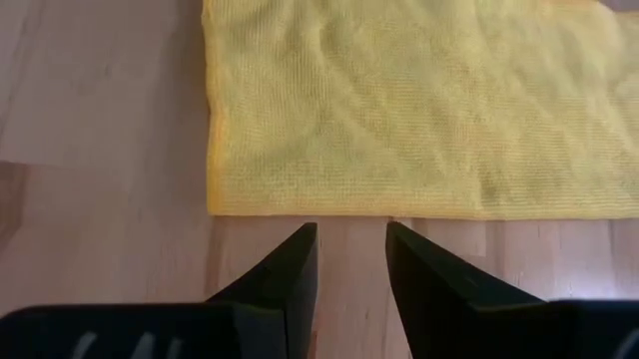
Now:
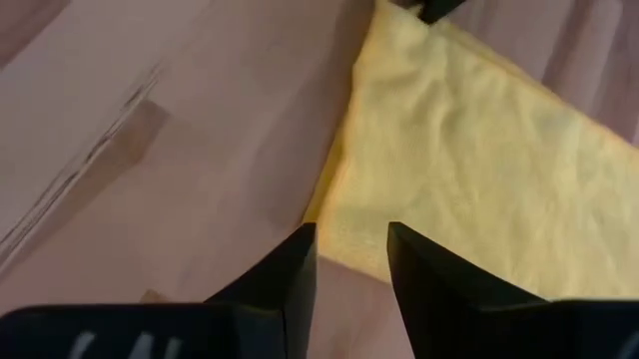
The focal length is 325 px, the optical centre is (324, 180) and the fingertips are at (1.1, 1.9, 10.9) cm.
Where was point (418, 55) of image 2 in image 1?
out of view
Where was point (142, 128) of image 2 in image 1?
[6, 191]
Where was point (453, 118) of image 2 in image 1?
[331, 31]
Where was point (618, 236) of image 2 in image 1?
[546, 87]
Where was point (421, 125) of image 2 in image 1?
[298, 50]
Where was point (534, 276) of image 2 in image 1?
[472, 158]
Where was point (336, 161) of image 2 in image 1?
[209, 117]
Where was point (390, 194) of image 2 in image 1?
[286, 131]
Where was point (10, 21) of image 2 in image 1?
out of view
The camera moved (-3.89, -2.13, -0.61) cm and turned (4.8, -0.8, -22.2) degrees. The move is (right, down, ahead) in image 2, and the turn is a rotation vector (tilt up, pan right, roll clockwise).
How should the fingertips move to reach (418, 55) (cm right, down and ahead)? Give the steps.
In image 1: out of view, so can't triangulate
Estimated depth ≈ 17.5 cm
Right of the camera = (x - centre x) * depth / focal length = (418 - 324) * 17.5 / 325 = 5.1 cm
Down from the camera = (y - centre y) * depth / focal length = (55 - 180) * 17.5 / 325 = -6.7 cm
Offset = (right, down, depth) - fingertips = (5.1, -6.7, 17.5) - (1.1, 1.9, 10.9) = (4.0, -8.6, 6.6) cm
If I closed now, would that point be between the fingertips? no
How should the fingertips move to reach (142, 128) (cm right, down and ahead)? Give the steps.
In image 1: (6, 191)
Lens distortion: small
Without the rotation = (6, 191) rotated by (-4.8, 0.8, 22.2) degrees = (31, 100)
Parallax in x = 31 - 142 = -111 px
Pixels from centre = 31 - 324 = -293 px
Depth = (focal length * move right - pixels from centre * move ahead) / parallax = (325 * (-3.89) - (-293) * (-0.61)) / (-111) = (-1264.25 - 178.73) / (-111) = -1442.98 / (-111) = 13.0 cm
Right of the camera = (x - centre x) * depth / focal length = (142 - 324) * 13.0 / 325 = -7.3 cm
Down from the camera = (y - centre y) * depth / focal length = (128 - 180) * 13.0 / 325 = -2.1 cm
Offset = (right, down, depth) - fingertips = (-7.3, -2.1, 13.0) - (1.1, 1.9, 10.9) = (-8.4, -4.0, 2.1) cm
If I closed now, would that point be between the fingertips? no
